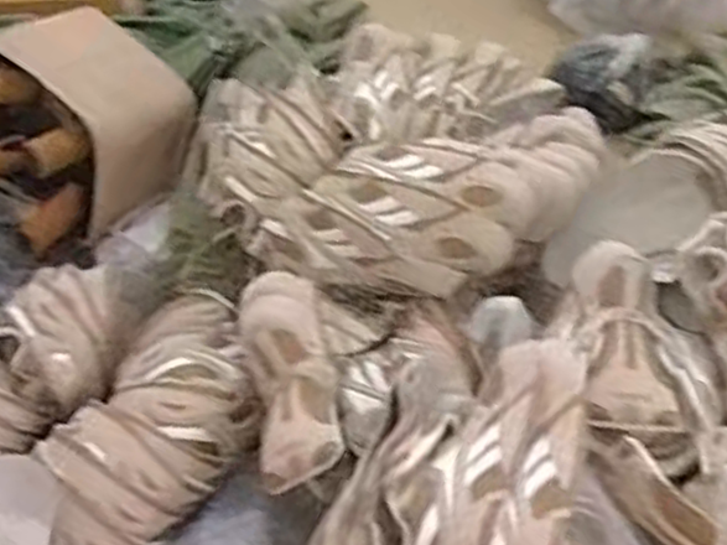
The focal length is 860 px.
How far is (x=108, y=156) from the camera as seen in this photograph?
1.334 m

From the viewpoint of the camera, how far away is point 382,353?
0.890 metres

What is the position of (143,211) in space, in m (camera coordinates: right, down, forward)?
(-0.332, -0.092, 1.306)

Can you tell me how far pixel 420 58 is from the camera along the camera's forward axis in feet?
4.222

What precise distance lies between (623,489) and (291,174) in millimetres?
557

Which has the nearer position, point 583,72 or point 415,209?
point 415,209

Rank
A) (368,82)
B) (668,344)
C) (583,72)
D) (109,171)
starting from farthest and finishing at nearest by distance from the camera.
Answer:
(583,72) → (109,171) → (368,82) → (668,344)

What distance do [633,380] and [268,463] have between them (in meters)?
0.365

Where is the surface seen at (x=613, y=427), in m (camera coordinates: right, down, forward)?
(0.244, 0.152, 0.839)

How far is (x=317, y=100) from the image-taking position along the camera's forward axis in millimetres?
1173

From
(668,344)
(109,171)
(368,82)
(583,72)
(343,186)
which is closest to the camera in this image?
(668,344)

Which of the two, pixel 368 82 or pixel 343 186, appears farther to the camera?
pixel 368 82

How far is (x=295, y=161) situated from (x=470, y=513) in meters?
0.562

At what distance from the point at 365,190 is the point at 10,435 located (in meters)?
0.472

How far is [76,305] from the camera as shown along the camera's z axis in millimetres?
1025

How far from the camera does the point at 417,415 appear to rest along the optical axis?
0.788 meters

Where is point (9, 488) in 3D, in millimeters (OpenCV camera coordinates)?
(-338, 207, 830)

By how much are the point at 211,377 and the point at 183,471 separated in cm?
11.2

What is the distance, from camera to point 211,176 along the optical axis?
3.749 feet

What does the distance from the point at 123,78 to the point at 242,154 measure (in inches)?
13.27

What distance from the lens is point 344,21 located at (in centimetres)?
145.8

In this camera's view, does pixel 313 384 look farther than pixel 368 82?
No

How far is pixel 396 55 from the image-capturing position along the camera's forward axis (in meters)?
1.282
